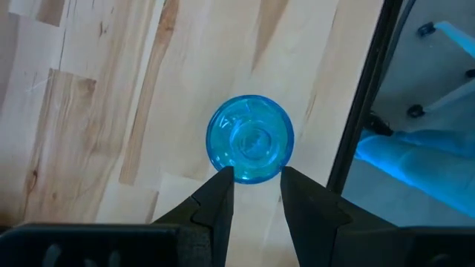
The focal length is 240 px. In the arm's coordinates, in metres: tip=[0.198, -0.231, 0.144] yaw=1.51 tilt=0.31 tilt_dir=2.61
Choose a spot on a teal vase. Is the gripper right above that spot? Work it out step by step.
Teal vase: at (249, 139)
Where the gripper would land: (241, 156)
Error right in the image ≈ 0.006 m
Error up in the image ≈ 0.012 m
Image right, in the arm's axes = (cos(yaw), sin(yaw)) = (cos(1.51), sin(1.51)) = (0.061, 0.998)
Image up, in the arm's axes = (-sin(yaw), cos(yaw)) = (-0.998, 0.061)
Move = error right · image right + error up · image up = 0.006 · (0.061, 0.998) + 0.012 · (-0.998, 0.061) = (-0.012, 0.007) m
New position = tip + move = (0.198, -0.231) + (-0.012, 0.007) = (0.186, -0.224) m
Distance to move = √((-0.012)² + 0.007²) = 0.014 m
Lined up (within 0.02 m)? 0.014 < 0.02, so yes
